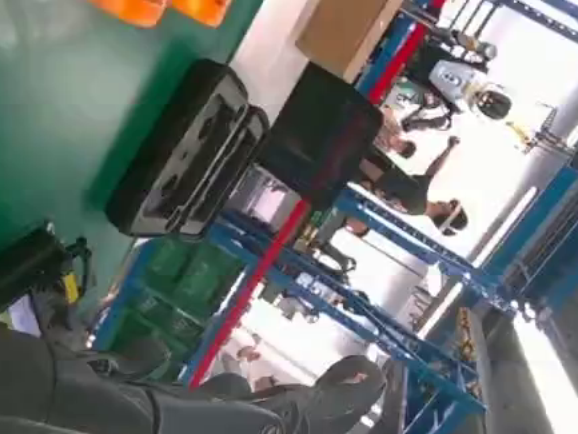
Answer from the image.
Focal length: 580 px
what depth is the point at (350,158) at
192.7 cm
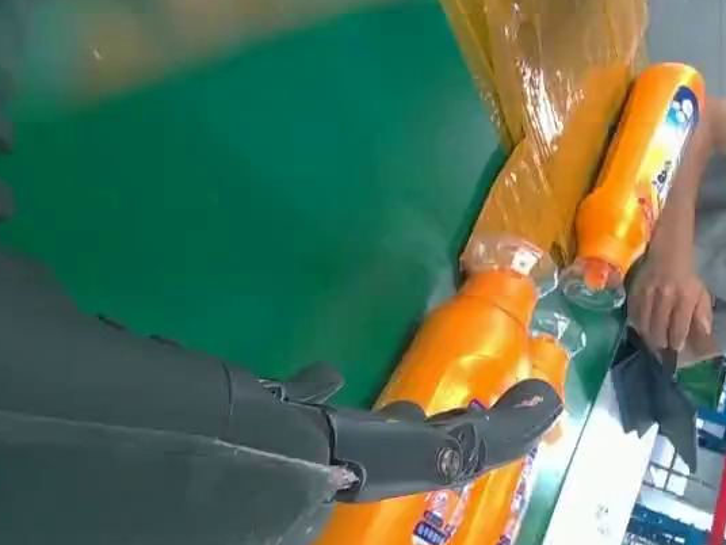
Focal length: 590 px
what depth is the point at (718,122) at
75.8 cm
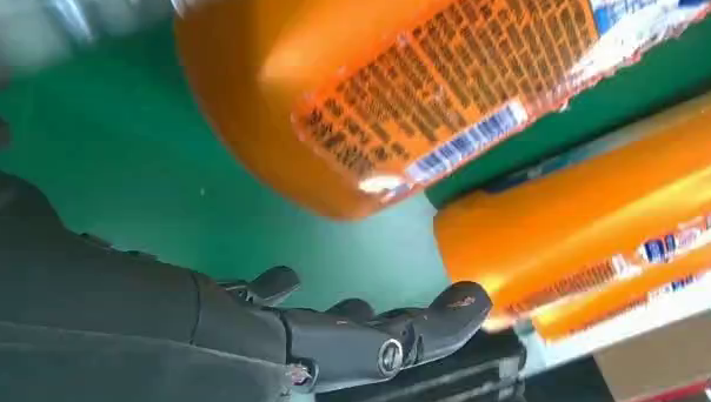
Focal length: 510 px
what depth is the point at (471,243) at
27.1 cm
